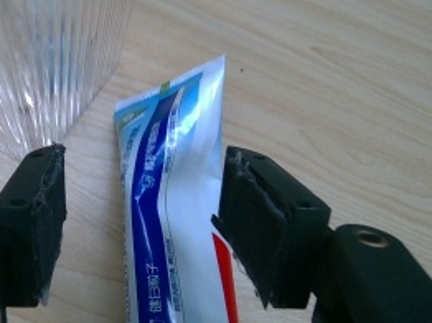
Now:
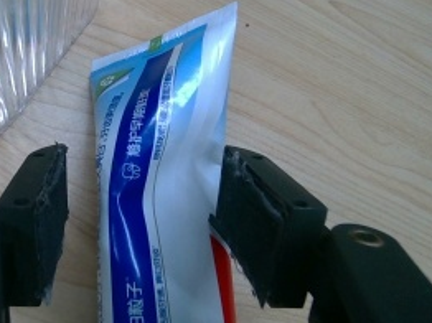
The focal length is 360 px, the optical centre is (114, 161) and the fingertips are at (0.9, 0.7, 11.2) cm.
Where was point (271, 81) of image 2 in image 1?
[263, 114]
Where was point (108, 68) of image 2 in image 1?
[128, 108]
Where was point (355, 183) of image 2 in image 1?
[341, 197]
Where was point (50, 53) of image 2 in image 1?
[83, 98]
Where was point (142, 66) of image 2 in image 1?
[154, 105]
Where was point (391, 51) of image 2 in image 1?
[369, 87]
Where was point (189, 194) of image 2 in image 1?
[194, 200]
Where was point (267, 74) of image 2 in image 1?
[260, 109]
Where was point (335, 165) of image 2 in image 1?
[323, 182]
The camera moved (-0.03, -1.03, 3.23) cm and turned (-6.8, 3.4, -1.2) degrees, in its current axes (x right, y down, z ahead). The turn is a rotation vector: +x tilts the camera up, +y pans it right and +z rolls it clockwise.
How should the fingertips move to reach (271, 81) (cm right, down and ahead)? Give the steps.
In image 1: (263, 114)
Lens distortion: small
With the camera's turn undone = (263, 114) rotated by (6.8, -3.4, 1.2) degrees = (243, 74)
Shift in x = 243 - 271 = -28 px
Pixels from centre = 243 - 114 = 129 px
Depth = (focal length · move right - pixels from centre · move ahead) / shift = (360 · (-0.03) - 129 · 3.23) / (-28) = (-10.8 - 416.67) / (-28) = -427.47 / (-28) = 15.3 cm
Right of the camera = (x - centre x) · depth / focal length = (271 - 114) · 15.3 / 360 = 6.7 cm
Down from the camera = (y - centre y) · depth / focal length = (81 - 161) · 15.3 / 360 = -3.4 cm
From the fingertips = (right, down, depth) - fingertips = (6.7, -3.4, 15.3) - (0.9, 0.7, 11.2) = (5.8, -4.1, 4.1) cm
Is that point where the fingertips would close? no
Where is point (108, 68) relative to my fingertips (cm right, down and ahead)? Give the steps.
In image 1: (128, 108)
Lens distortion: small
With the camera's turn undone = (128, 108) rotated by (6.8, -3.4, 1.2) degrees = (108, 63)
Shift in y = 63 - 68 = -5 px, too small to triangulate
Estimated depth ≈ 13.6 cm
Right of the camera = (x - centre x) · depth / focal length = (108 - 114) · 13.6 / 360 = -0.2 cm
Down from the camera = (y - centre y) · depth / focal length = (68 - 161) · 13.6 / 360 = -3.5 cm
From the fingertips = (right, down, depth) - fingertips = (-0.2, -3.5, 13.6) - (0.9, 0.7, 11.2) = (-1.1, -4.2, 2.4) cm
Is that point where the fingertips would close? no
